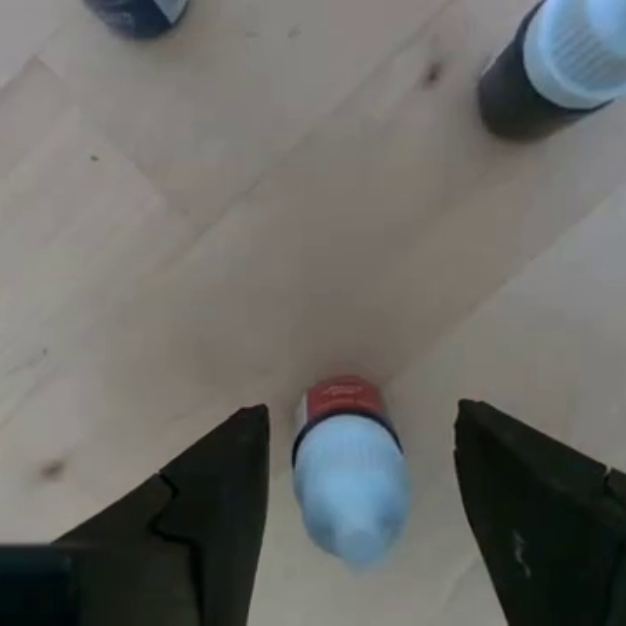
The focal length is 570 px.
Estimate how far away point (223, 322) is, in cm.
10.5
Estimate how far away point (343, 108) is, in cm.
10.1
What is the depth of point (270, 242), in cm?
10.4
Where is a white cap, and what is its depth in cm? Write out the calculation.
Position in the image: (348, 468)
Edges: (296, 492), (407, 492)
Size in pixels = 407 - 296 = 111 px
True size ~ 1.6 cm
Depth = focal length * true size / size in pixels = 570 * 1.6 / 111 = 8.2 cm
